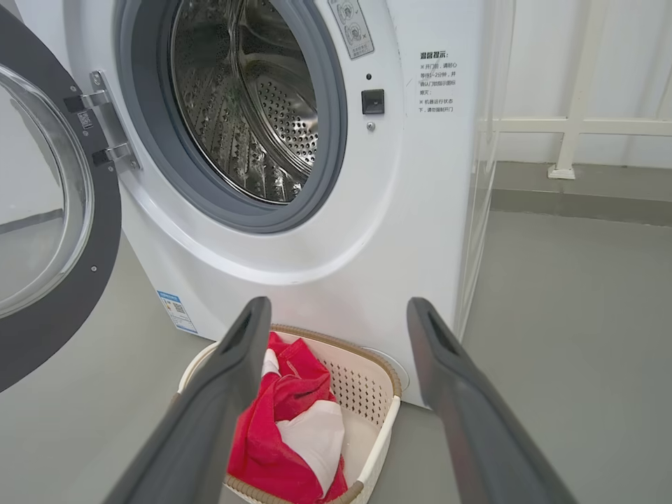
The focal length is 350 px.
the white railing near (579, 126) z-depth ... 1075 millimeters
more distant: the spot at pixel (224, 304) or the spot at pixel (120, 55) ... the spot at pixel (224, 304)
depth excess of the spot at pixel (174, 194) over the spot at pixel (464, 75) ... 267 millimeters
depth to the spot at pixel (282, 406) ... 451 millimeters
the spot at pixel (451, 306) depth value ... 417 millimeters
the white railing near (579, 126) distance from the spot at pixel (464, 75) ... 1032 millimeters
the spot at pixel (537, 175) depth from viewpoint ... 1190 millimeters
